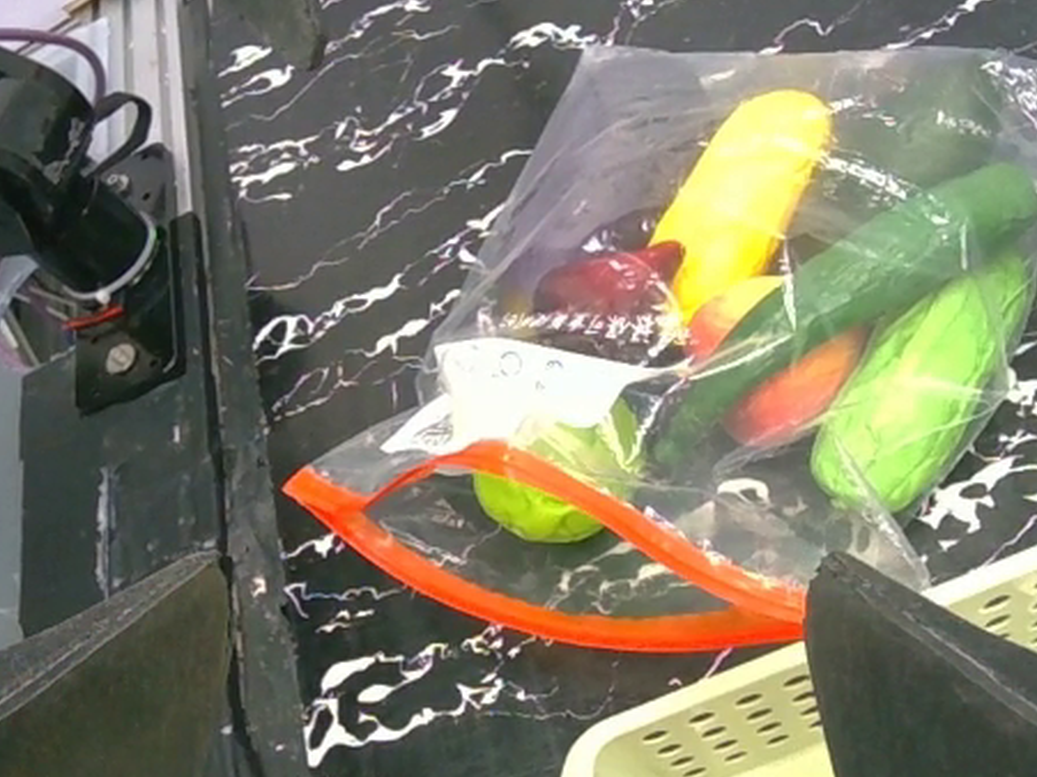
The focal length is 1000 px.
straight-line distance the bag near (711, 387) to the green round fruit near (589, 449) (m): 0.047
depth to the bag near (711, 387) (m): 0.330
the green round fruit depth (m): 0.320
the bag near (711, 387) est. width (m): 0.203
